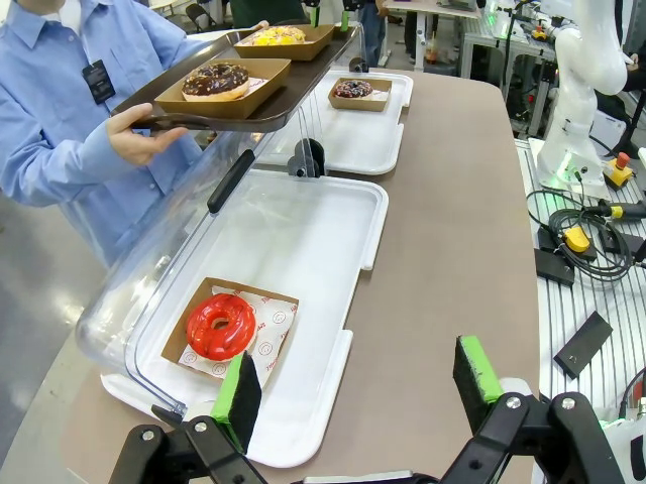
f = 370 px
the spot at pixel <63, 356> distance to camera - 136.7 cm
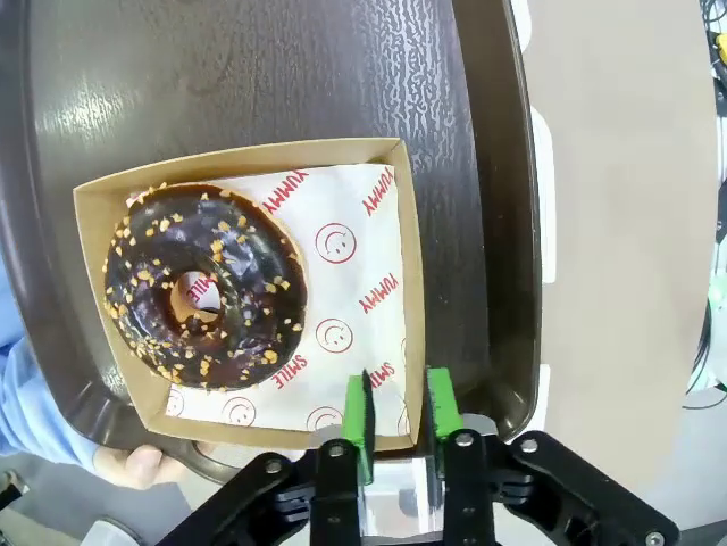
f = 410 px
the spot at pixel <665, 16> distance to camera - 29.7 cm
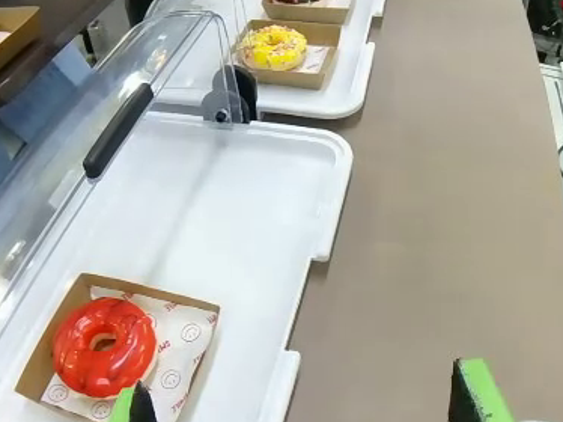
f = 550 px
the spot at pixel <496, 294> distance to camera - 49.3 cm
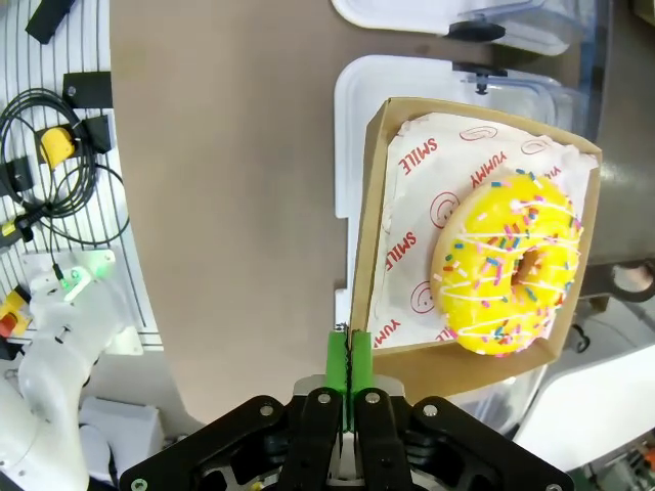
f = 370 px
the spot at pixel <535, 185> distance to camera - 15.2 cm
